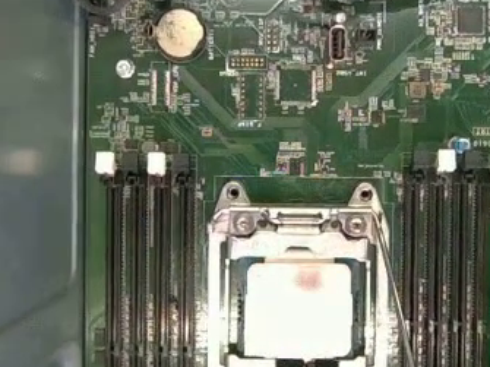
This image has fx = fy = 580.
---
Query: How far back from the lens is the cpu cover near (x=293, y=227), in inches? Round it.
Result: 9 inches
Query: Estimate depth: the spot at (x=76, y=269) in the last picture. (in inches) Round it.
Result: 10 inches
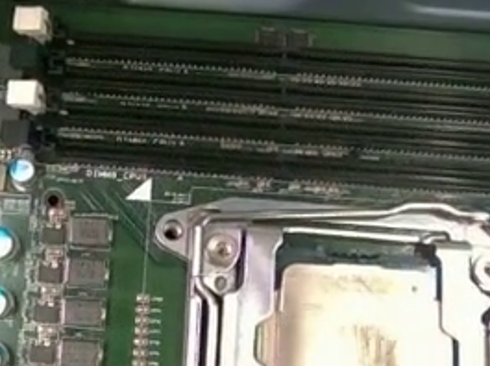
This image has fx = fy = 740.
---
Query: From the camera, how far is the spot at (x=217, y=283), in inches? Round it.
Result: 7 inches
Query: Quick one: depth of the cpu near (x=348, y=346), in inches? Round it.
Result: 7 inches
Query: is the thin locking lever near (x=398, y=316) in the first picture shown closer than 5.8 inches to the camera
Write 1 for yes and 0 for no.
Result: 0
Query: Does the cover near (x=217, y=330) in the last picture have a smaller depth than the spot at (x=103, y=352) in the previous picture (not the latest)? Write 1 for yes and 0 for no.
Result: 1
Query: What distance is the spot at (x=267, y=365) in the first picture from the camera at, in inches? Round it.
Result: 10 inches
